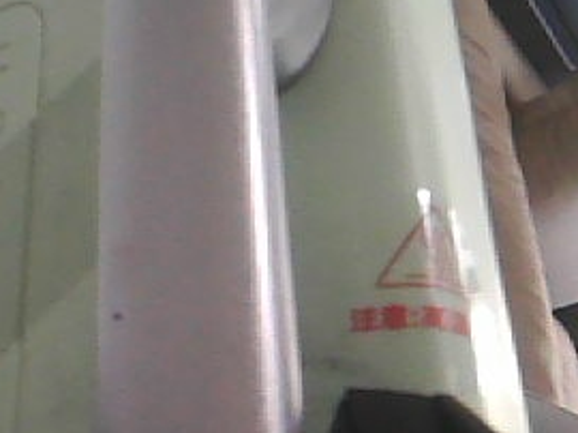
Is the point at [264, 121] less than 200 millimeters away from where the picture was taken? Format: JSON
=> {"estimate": true}
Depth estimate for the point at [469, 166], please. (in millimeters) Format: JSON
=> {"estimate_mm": 149}
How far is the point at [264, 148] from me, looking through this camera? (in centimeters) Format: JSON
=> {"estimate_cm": 10.7}
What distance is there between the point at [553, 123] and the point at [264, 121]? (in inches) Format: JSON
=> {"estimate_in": 73.1}
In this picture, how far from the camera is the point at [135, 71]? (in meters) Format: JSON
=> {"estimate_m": 0.113}
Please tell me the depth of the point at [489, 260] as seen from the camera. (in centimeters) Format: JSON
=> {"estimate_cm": 14.5}
